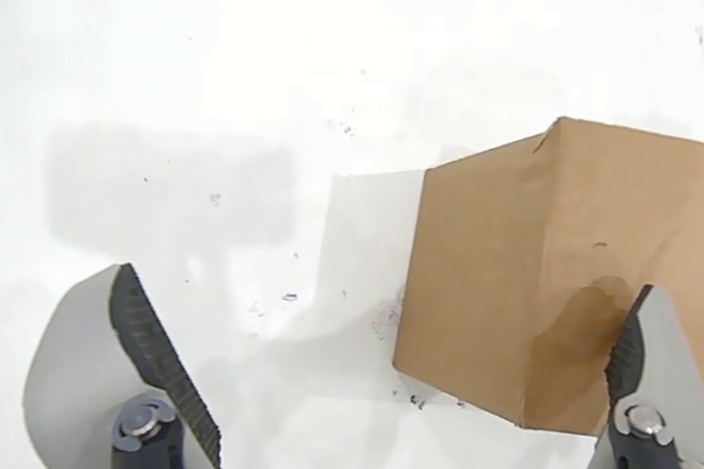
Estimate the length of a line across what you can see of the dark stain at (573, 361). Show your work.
Physical size ~ 4.0 cm
Endpoints: (557, 427), (592, 284)
Apparent size = sqrt((592 - 557)**2 + (427 - 284)**2) = 147 px
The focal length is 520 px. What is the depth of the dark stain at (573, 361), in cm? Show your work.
Distance = focal length * physical size / apparent size = 520 * 4.0 / 147 = 14.1 cm
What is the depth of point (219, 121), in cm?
16.6
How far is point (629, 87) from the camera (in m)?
0.254
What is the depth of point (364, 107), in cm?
19.0
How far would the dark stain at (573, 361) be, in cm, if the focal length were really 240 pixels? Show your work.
Distance = focal length * physical size / apparent size = 240 * 4.0 / 147 = 6.5 cm
